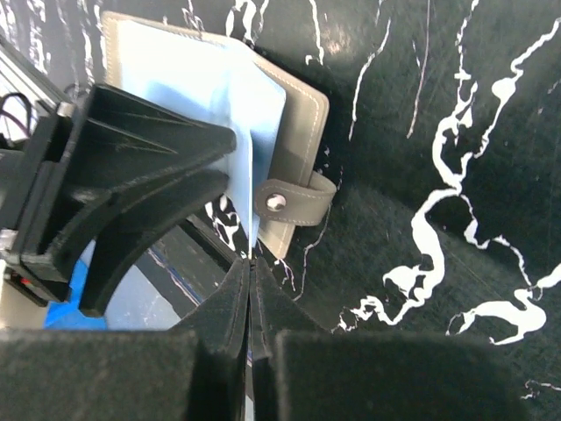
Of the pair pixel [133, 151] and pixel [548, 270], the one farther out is pixel [133, 151].
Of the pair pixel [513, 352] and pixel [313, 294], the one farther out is pixel [313, 294].
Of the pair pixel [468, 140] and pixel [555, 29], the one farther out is pixel [468, 140].
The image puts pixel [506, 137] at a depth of 6in.
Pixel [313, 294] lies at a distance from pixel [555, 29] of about 7in.
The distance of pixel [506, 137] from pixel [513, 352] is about 4in.
